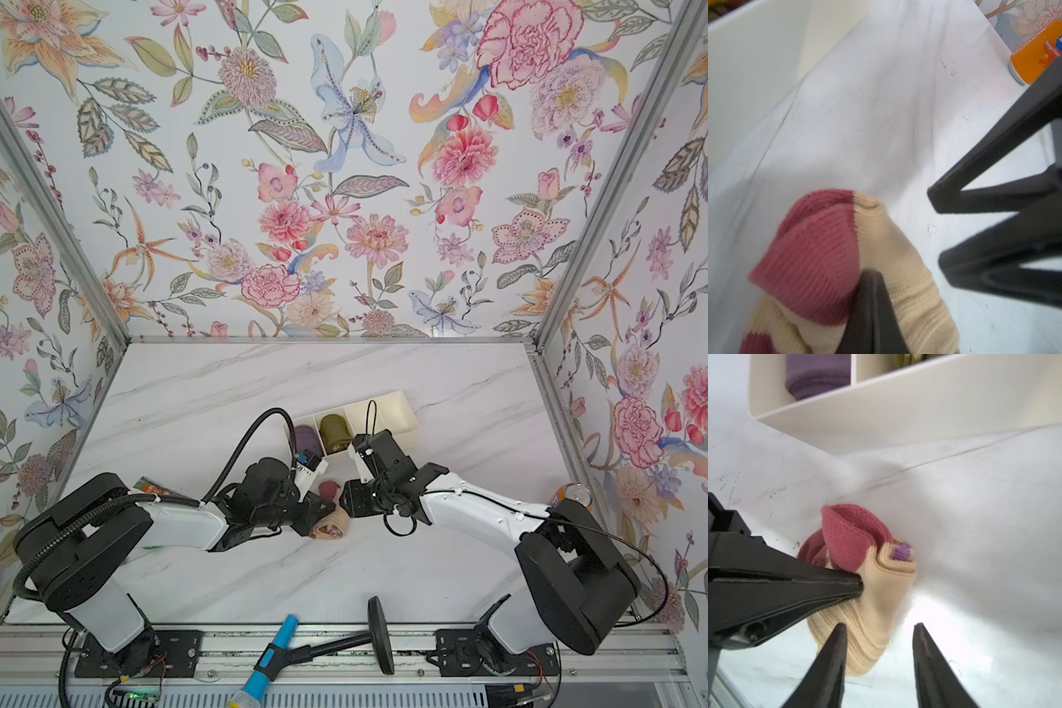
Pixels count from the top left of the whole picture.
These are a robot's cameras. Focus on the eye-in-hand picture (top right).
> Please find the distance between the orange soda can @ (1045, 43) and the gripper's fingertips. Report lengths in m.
0.432 m
